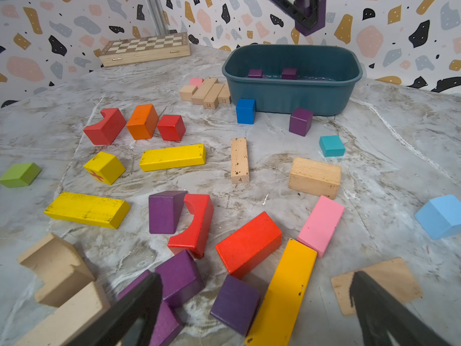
The purple cube at [237, 300]: how far in front of the fingers, along the direction the hand points? -> In the pointing direction, the distance still to close between the jaws and the purple cube at [237, 300] is 0.033 m.
Which way and how far, on each of its three axes, should the hand travel to reach the storage bin at [328, 65]? -> From the current fingertip position, the storage bin at [328, 65] is reached by moving 0.148 m to the right, 0.091 m up and 0.410 m forward.
In this image, is the light blue cube at [443, 216] less than 0.3 m from the tips of the fingers? -> yes
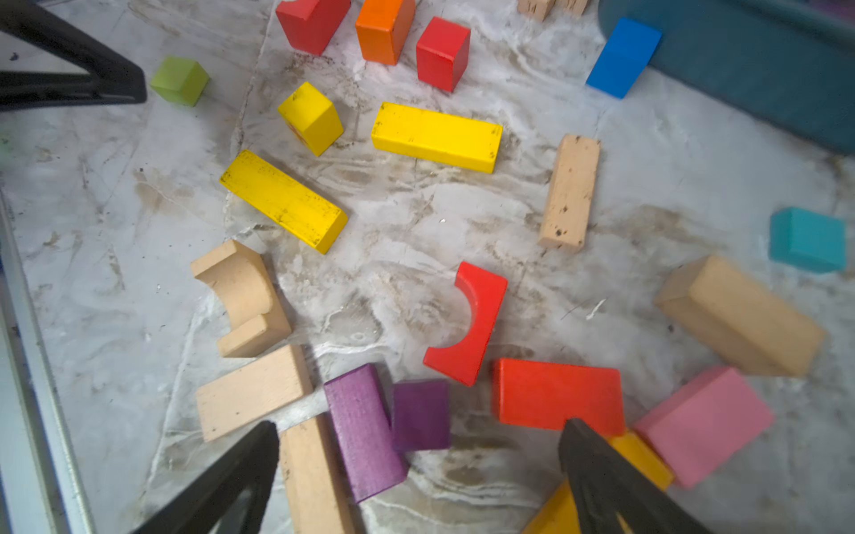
The purple bar brick at [375, 466]: how far in front of the fingers, along the direction the hand points? -> In the pointing direction, the distance still to close between the jaws and the purple bar brick at [375, 466] is 0.035 m.
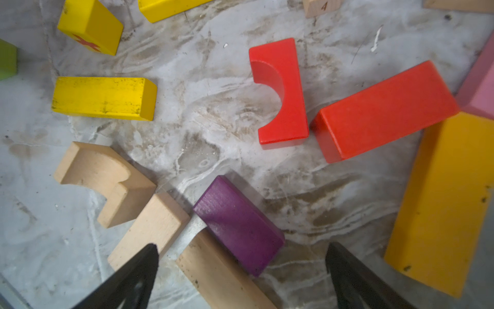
The red block at [410, 101]: how far in front of the fingers, along the direction the hand points? -> In the pointing direction, the distance still to close between the jaws and the red block at [410, 101] is 0.028 m.
